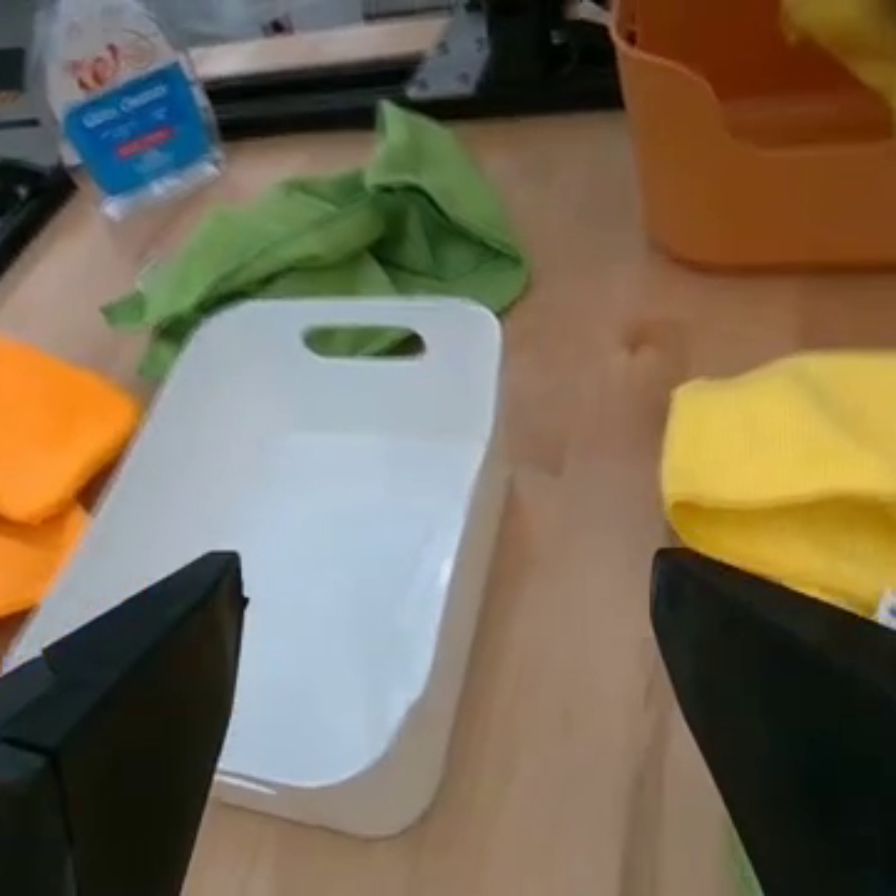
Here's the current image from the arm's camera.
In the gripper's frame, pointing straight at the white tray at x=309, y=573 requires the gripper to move down.
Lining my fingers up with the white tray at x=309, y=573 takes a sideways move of 4 cm left.
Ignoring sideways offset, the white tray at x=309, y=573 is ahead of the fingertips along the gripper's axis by 22 cm.
